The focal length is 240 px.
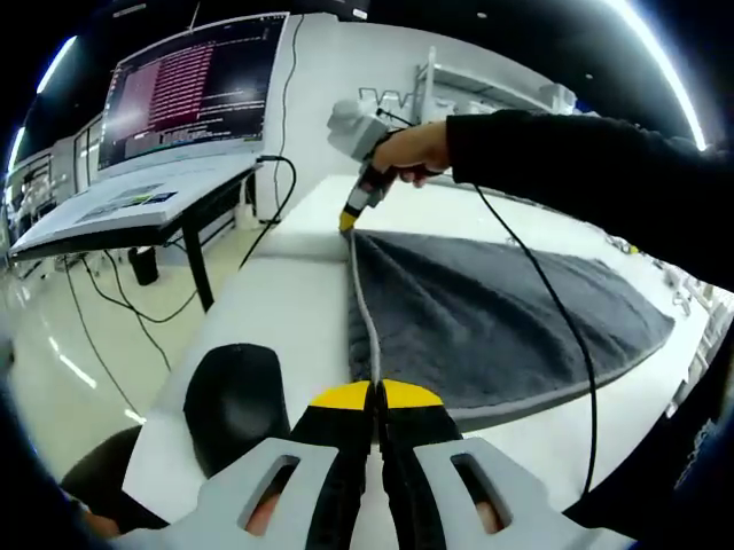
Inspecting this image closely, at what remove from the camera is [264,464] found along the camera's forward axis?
48mm

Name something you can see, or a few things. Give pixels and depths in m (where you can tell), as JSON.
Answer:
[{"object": "monitor", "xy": [189, 86]}, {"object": "grey towel", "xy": [493, 309], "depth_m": 0.229}]

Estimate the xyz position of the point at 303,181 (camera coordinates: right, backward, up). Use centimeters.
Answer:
(-76.7, -253.8, 104.1)

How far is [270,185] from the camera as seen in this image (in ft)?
8.04

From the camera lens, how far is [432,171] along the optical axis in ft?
0.91

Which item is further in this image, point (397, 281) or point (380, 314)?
point (397, 281)

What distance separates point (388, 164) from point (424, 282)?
0.15 m

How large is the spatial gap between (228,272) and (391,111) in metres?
2.29

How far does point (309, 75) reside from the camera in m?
1.93

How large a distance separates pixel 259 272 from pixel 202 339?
0.12 meters

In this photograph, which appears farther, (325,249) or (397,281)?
(325,249)

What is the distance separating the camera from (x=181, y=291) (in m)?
1.33

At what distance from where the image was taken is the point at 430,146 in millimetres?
235

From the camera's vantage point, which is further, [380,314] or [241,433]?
[380,314]

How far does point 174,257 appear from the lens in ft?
5.08

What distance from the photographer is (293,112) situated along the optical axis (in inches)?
83.84

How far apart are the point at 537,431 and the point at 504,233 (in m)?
0.50

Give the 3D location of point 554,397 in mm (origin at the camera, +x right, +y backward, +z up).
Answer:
(147, -135, -99)
